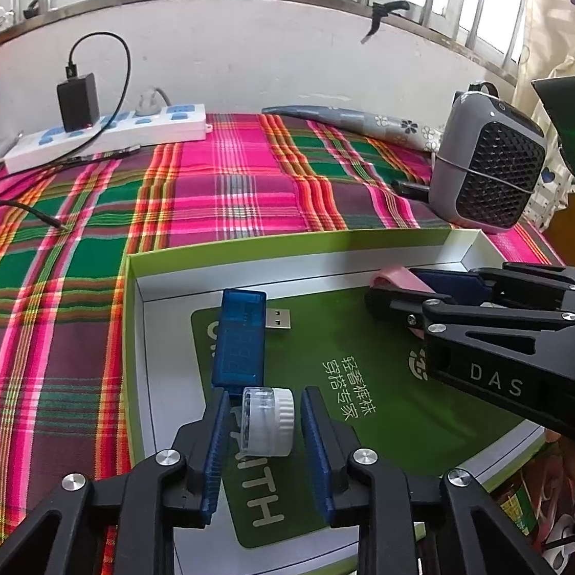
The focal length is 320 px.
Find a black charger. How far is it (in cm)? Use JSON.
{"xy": [78, 103], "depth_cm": 24.8}
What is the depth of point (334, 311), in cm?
17.2
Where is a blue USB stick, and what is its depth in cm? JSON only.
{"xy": [238, 336], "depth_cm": 13.9}
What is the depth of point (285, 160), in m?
0.289
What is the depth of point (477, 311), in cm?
9.7
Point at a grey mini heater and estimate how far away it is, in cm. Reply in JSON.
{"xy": [488, 164], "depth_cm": 19.2}
